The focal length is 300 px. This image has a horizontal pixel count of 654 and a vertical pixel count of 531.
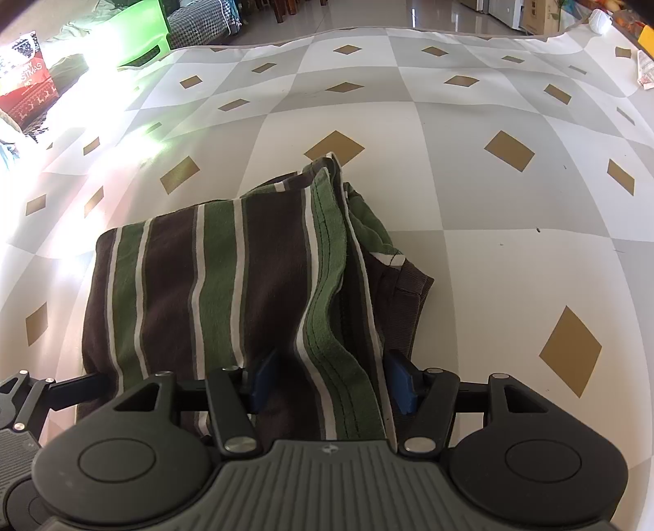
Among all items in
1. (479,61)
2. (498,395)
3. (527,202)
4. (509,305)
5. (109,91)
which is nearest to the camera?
(498,395)

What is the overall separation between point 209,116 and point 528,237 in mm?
433

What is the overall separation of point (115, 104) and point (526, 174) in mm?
816

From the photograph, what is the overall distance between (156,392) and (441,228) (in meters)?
0.199

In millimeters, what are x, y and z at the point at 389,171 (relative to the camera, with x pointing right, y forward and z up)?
(51, 239, 94)

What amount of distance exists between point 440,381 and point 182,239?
6.36 inches

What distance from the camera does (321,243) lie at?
0.152m

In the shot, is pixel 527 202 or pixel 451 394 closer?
pixel 451 394

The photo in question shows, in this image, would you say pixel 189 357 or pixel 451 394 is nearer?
pixel 451 394

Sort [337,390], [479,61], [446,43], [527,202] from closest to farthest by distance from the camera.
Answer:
[337,390] → [527,202] → [479,61] → [446,43]

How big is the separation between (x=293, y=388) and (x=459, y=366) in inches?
3.80

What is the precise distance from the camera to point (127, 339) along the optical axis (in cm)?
15.7

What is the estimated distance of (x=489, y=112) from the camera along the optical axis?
0.862 feet

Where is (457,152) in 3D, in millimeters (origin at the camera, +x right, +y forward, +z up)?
(115, 237, 118)

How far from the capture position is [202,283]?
0.162 meters

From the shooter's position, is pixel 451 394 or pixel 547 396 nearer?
pixel 451 394

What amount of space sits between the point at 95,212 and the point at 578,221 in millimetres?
531

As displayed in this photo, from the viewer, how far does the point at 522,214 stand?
0.653ft

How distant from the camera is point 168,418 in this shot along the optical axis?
0.061 metres

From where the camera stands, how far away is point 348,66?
41.2 centimetres

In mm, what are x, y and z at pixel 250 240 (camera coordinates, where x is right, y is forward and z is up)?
(-44, 166, 24)

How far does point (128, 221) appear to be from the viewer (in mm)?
272

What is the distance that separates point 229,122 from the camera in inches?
12.89
